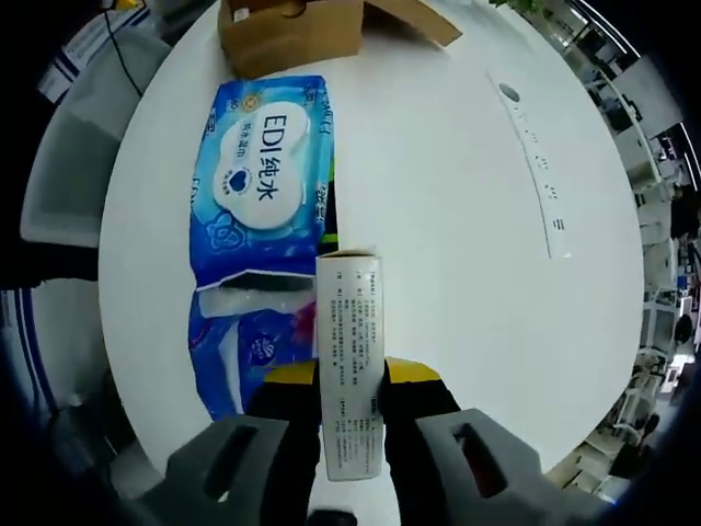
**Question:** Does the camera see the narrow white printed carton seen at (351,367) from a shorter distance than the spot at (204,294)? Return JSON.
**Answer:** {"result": true}

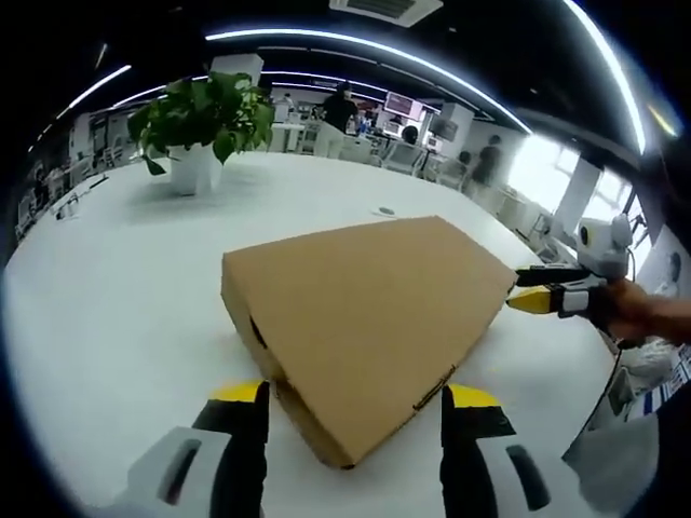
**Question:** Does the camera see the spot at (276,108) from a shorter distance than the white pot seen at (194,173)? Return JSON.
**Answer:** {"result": false}

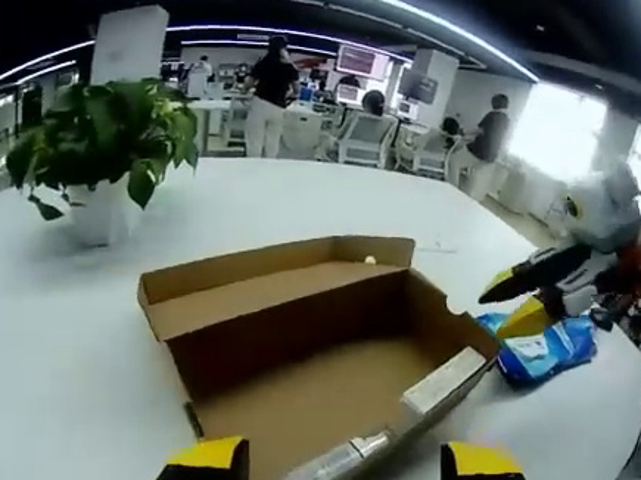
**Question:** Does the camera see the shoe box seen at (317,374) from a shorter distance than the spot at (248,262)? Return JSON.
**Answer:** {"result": true}

